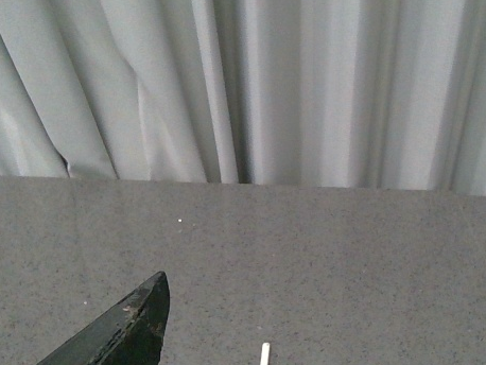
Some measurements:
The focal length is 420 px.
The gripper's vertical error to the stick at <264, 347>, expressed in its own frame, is 0.27 m down.
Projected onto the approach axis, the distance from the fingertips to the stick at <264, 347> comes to 0.20 m.
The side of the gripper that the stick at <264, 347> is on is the left.
